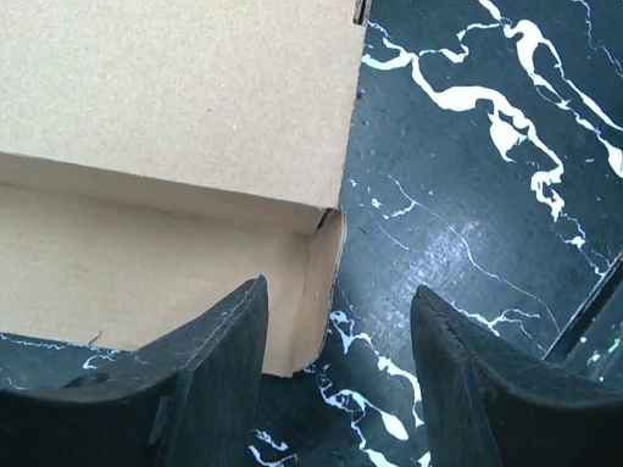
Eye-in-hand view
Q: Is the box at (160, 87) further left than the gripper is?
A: Yep.
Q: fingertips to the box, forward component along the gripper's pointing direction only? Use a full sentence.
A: In the pointing direction, the distance still to close between the jaws and the box is 4 centimeters.
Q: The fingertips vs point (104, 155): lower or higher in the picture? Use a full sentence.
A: The fingertips are lower in the picture.
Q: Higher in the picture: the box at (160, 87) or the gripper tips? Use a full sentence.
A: The box at (160, 87) is higher in the picture.
